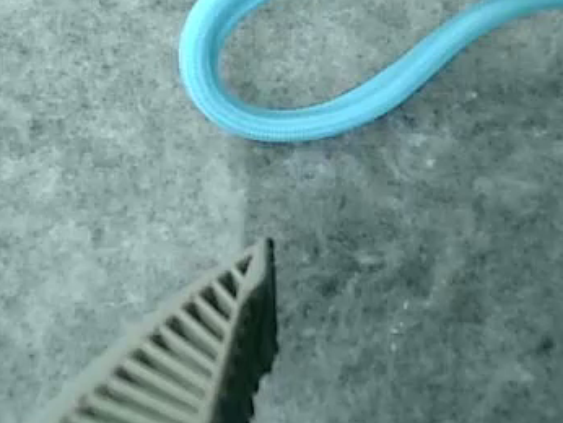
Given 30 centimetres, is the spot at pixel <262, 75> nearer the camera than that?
Yes
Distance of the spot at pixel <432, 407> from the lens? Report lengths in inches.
5.2 inches
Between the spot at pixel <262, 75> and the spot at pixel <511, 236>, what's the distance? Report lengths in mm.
56 millimetres
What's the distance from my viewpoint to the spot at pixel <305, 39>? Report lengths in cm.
14.0 centimetres
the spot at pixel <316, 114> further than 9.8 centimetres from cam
Yes
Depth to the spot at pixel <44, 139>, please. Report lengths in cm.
14.2 centimetres
